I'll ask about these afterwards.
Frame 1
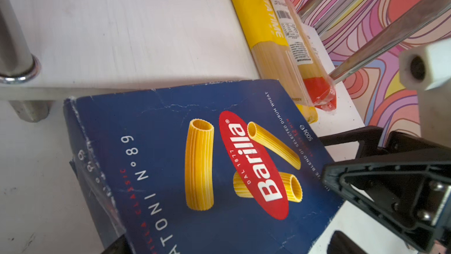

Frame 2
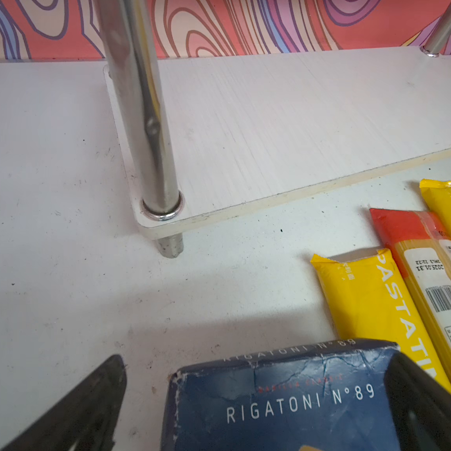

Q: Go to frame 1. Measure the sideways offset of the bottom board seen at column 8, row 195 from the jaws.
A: left 18.1 cm
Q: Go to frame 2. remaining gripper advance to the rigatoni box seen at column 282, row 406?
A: around 2.3 cm
